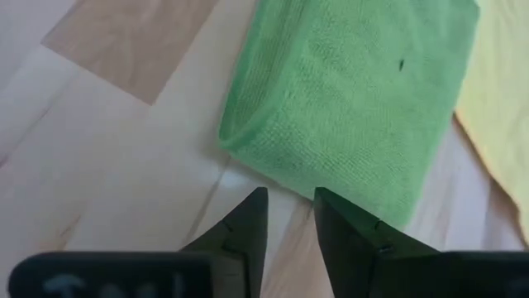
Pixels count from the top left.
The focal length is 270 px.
How far away along the pointing direction is the green towel seen at x=351, y=66 from the gripper fingertips?
4.8 cm ahead.

Could you work out the full three-part move from my fingertips to the soft yellow microfiber towel seen at x=493, y=103?
Estimate: 19.7 cm to the right, 1.0 cm up and 14.6 cm forward.

Estimate the sideways and vertical offset of the green towel seen at x=351, y=66 from the gripper's line of sight.
3.4 cm to the right and 4.8 cm up in the gripper frame.

